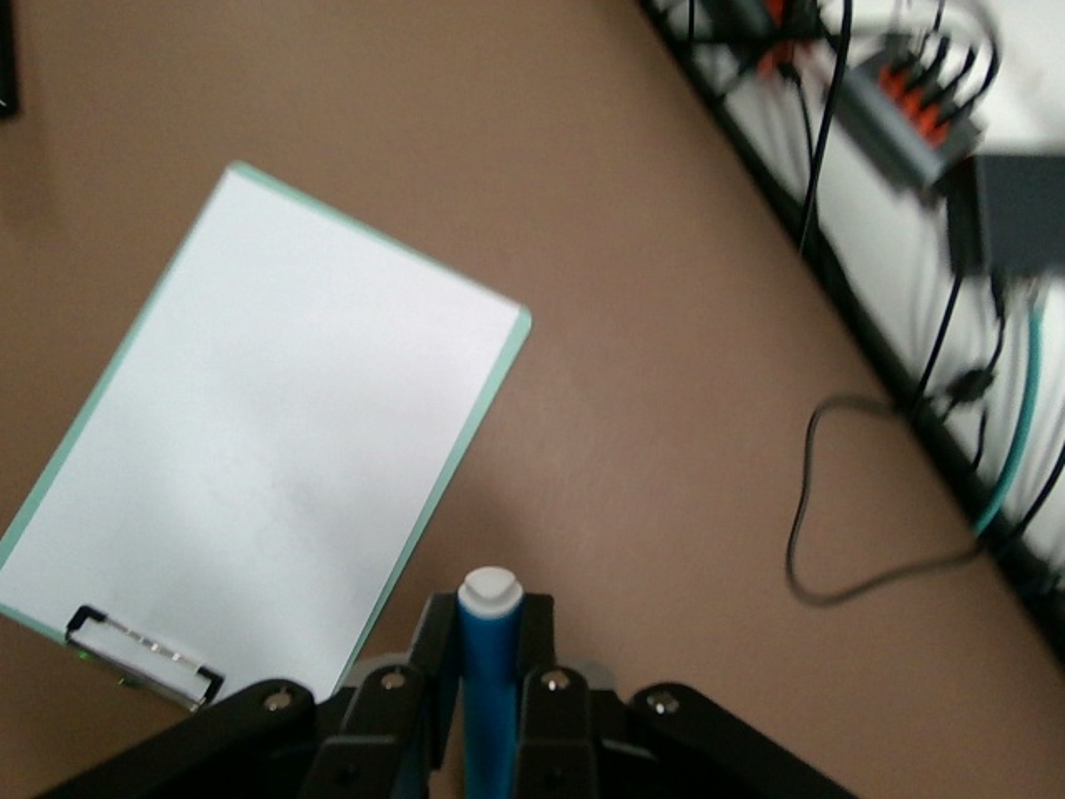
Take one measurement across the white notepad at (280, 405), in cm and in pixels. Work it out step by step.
Real size ~ 30.1 cm
Opposite edges: (140, 670), (373, 232)
Size in pixels = sqrt((373 - 140)**2 + (670 - 232)**2) = 496 px
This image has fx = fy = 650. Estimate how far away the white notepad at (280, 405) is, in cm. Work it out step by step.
Depth = focal length * real size / size in pixels = 650 * 30.1 / 496 = 39.4 cm
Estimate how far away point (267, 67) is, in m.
0.43
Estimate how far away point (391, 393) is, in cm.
40.6
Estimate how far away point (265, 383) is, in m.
0.40
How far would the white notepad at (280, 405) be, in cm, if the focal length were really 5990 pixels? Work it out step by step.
Depth = focal length * real size / size in pixels = 5990 * 30.1 / 496 = 363.5 cm
